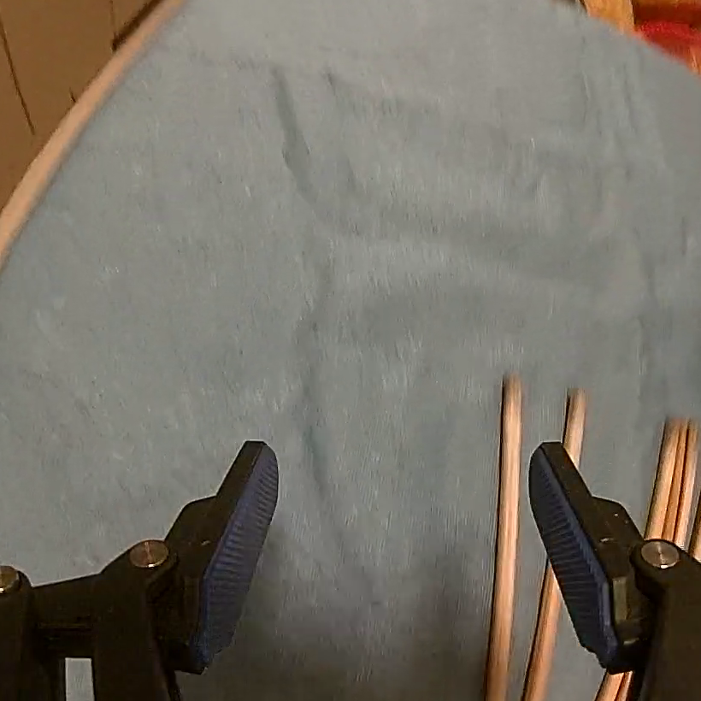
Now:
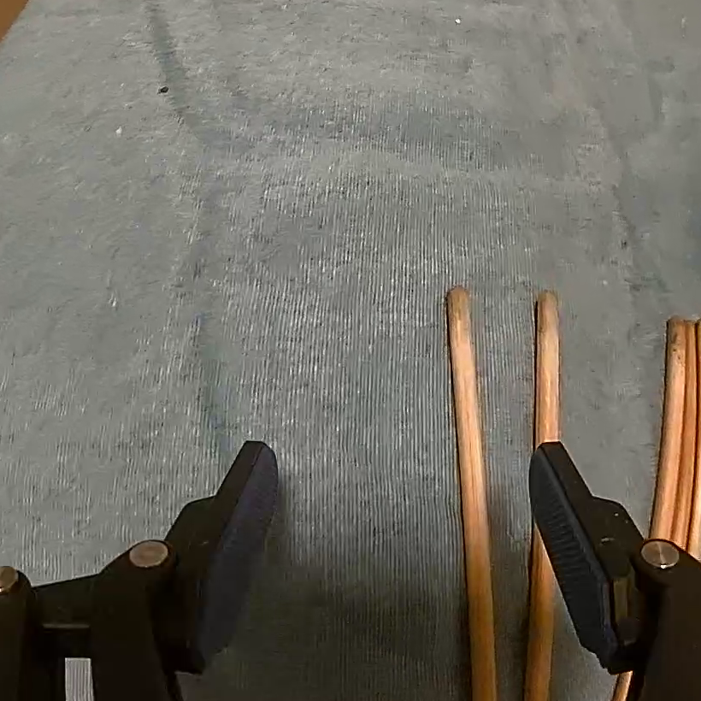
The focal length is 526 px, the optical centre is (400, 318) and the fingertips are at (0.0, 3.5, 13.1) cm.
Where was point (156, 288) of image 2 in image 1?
[272, 335]
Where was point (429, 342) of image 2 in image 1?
[486, 417]
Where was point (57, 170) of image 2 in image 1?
[184, 210]
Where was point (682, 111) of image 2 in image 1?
out of view
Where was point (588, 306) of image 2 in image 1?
[608, 403]
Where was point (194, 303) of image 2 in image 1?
[306, 356]
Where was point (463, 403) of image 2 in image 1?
[507, 472]
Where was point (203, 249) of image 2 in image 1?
[316, 310]
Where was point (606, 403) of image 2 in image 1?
[611, 483]
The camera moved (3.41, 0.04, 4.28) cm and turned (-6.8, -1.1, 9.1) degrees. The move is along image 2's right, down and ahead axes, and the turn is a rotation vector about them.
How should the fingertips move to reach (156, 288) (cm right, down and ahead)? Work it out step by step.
Same point in image 1: (272, 335)
Lens distortion: too large to triangulate
Depth by eye ≈ 15.9 cm
Right of the camera ≈ -8.0 cm
Down from the camera ≈ -1.0 cm
From the fingertips = (right, down, depth) - fingertips = (-8.0, -1.0, 15.9) - (0.0, 3.5, 13.1) = (-8.0, -4.5, 2.8) cm
Would closing now pinch that exact spot? no
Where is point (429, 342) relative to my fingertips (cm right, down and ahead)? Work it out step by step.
Same point in image 1: (486, 417)
Lens distortion: small
With the camera's turn undone = (486, 417) rotated by (6.8, 1.1, -9.1) degrees = (505, 339)
Parallax in x = 505 - 429 = 76 px
Pixels from centre = 505 - 400 = 105 px
Depth = (focal length · move right - pixels from centre · move ahead) / parallax = (526 · 3.41 - 105 · 4.28) / 76 = (1793.66 - 449.4) / 76 = 1344.26 / 76 = 17.7 cm
Right of the camera = (x - centre x) · depth / focal length = (429 - 400) · 17.7 / 526 = 1.0 cm
Down from the camera = (y - centre y) · depth / focal length = (342 - 318) · 17.7 / 526 = 0.8 cm
From the fingertips = (right, down, depth) - fingertips = (1.0, 0.8, 17.7) - (0.0, 3.5, 13.1) = (1.0, -2.7, 4.6) cm
Would closing now pinch that exact spot? no
